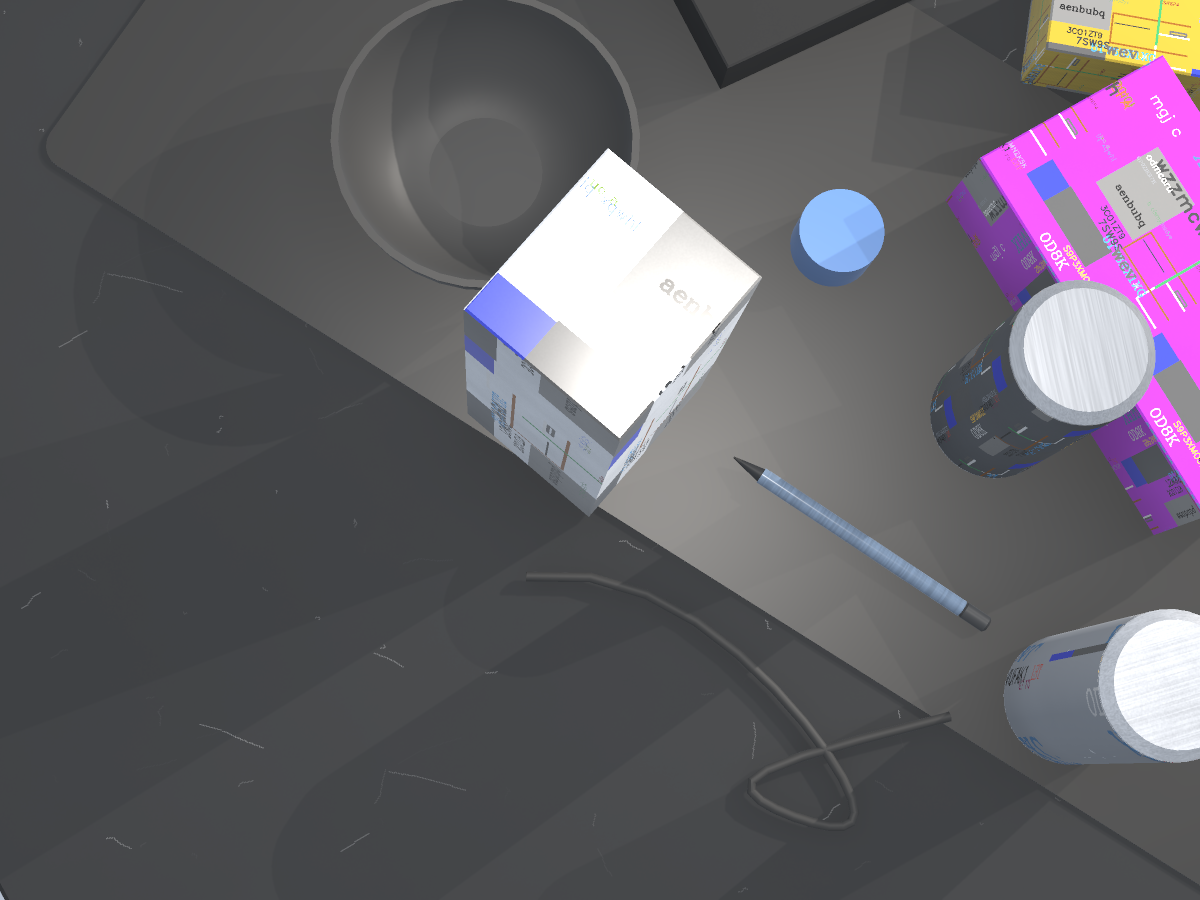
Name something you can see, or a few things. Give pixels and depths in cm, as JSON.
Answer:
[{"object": "can", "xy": [1111, 692], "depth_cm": 67.6}, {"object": "pen", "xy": [867, 546], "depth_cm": 80.8}]

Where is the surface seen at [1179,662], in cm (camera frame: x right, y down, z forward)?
(20.1, 7.4, 67.8)

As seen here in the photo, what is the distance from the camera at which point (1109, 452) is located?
2.688 ft

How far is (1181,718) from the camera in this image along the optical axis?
2.215ft

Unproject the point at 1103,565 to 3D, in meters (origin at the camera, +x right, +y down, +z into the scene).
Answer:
(0.211, 0.048, 0.819)

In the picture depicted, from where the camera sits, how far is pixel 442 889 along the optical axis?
2.570 ft

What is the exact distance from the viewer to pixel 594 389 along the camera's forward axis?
629mm

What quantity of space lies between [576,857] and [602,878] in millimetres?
13

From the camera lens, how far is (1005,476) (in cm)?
81.5

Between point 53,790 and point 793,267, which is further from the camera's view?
point 793,267

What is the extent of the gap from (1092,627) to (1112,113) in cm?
21.0

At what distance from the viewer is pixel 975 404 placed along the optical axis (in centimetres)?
75.1

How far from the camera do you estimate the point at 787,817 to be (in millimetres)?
791

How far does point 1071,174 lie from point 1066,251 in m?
0.032

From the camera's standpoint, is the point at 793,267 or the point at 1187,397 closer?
the point at 1187,397

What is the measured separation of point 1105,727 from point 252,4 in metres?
0.460

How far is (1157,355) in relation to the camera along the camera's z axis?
773 millimetres
